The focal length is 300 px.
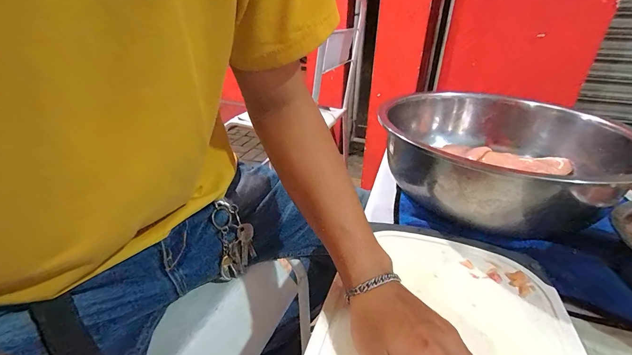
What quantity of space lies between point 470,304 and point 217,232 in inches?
12.01

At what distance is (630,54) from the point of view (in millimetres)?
913

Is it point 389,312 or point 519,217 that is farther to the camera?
point 519,217

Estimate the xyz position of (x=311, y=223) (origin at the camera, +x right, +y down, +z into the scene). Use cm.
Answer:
(-0.4, 5.0, 31.4)

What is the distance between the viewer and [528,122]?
0.55 m

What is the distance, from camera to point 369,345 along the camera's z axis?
23.6cm

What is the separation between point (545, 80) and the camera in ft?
3.37

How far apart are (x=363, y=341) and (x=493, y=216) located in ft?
0.83

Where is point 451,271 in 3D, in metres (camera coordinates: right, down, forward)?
(0.159, 0.110, 0.345)

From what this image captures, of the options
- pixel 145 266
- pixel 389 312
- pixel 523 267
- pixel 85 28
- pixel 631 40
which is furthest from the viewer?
pixel 631 40

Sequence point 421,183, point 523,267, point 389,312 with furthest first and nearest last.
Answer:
point 421,183, point 523,267, point 389,312

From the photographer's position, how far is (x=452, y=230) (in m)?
0.41

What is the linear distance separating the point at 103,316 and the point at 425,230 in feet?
1.27

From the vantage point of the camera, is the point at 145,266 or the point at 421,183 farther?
the point at 421,183

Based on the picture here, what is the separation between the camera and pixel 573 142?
0.50 metres

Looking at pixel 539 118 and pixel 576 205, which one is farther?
pixel 539 118

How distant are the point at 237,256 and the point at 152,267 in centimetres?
11.1

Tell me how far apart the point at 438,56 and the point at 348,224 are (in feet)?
2.73

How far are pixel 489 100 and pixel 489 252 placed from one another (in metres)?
0.36

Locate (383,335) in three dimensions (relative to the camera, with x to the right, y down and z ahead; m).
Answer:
(0.053, 0.124, 0.232)

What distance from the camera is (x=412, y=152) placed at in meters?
0.42

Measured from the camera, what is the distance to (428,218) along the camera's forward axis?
0.43 meters

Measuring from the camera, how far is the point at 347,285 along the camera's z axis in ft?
0.91
